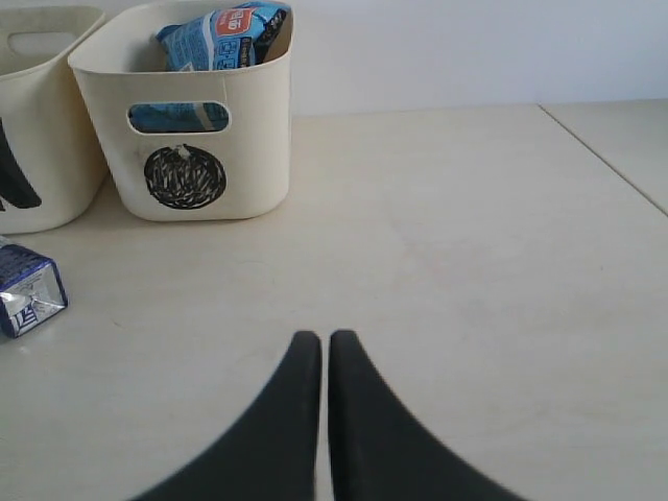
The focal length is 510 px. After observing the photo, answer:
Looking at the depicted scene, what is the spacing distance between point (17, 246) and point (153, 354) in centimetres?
13.0

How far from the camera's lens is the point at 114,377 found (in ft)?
1.090

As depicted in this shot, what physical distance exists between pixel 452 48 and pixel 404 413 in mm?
630

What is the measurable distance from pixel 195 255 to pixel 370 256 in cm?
14.7

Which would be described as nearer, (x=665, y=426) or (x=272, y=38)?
(x=665, y=426)

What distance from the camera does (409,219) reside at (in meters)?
0.475

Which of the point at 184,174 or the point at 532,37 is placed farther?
the point at 532,37

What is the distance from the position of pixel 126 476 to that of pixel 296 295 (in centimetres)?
16.3

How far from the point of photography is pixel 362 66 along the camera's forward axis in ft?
2.116

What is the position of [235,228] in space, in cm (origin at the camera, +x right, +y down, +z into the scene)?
(-8.8, -0.1, 46.7)

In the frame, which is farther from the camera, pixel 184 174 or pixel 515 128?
pixel 515 128

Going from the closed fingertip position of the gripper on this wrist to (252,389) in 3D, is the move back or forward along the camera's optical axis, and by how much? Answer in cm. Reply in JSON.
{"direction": "forward", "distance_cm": 20.3}

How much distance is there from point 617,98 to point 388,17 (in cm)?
33.9

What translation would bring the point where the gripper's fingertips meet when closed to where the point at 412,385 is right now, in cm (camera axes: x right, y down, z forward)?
(5.1, 6.7, 20.5)

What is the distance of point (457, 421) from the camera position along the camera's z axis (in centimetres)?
30.4

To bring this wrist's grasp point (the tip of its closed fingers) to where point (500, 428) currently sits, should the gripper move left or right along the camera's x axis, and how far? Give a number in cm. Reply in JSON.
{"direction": "right", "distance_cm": 9.8}

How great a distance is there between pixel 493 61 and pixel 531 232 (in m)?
0.295

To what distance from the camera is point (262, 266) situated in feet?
1.386

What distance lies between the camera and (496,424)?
30.2 cm

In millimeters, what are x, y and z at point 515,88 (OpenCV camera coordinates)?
(240, -185, 680)

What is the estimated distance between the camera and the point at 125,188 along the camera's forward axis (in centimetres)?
45.4

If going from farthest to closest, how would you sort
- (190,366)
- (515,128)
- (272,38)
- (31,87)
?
(515,128) > (272,38) > (31,87) > (190,366)

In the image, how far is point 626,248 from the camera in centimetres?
43.7

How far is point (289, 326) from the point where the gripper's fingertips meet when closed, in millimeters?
251

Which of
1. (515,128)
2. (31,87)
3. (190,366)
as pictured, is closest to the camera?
(190,366)

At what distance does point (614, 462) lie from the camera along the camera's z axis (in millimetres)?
283

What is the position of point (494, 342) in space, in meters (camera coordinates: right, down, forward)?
(0.110, 0.078, 0.353)
